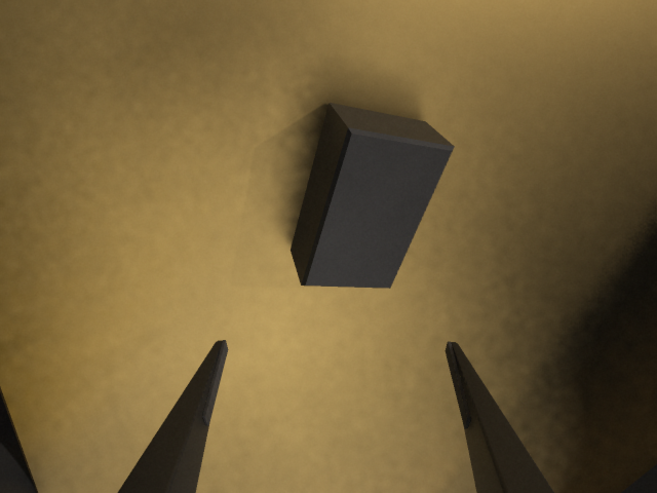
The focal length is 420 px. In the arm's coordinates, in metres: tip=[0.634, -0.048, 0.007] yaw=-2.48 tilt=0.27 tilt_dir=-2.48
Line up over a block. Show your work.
Block: at (365, 197)
Where the gripper would land: (291, 213)
Error right in the image ~ 0.026 m
Error up in the image ~ 0.023 m
Image right, in the arm's axes = (cos(yaw), sin(yaw)) = (cos(-2.48), sin(-2.48)) = (-0.789, -0.614)
Image up, in the arm's axes = (-sin(yaw), cos(yaw)) = (0.614, -0.789)
Move = error right * image right + error up * image up = 0.026 * (-0.789, -0.614) + 0.023 * (0.614, -0.789) = (-0.006, -0.034) m
Goal = tip + move = (0.634, -0.048) + (-0.006, -0.034) = (0.628, -0.082) m
Distance to move = sqrt((-0.006)**2 + (-0.034)**2) = 0.035 m
Lined up to begin with (within 0.02 m)? 0.035 >= 0.02, so no
